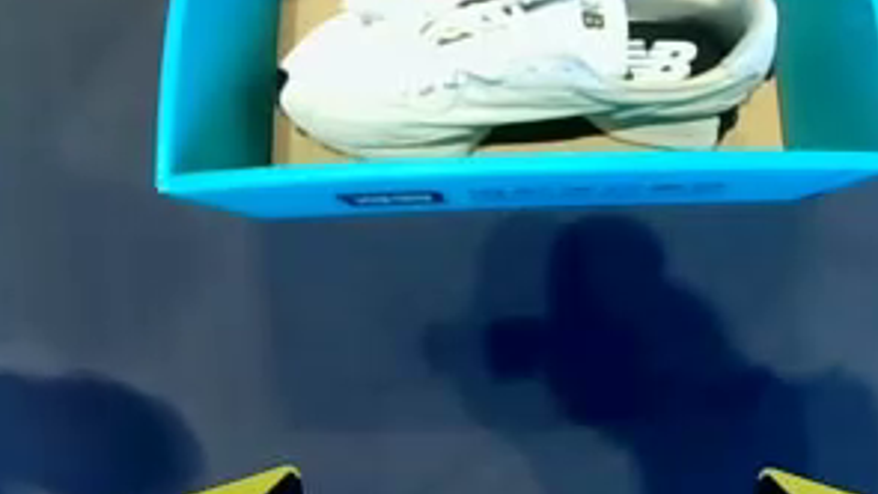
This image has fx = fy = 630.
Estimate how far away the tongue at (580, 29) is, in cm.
31.5
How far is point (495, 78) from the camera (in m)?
0.305
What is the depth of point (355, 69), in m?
0.333
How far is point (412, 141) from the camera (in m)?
0.353
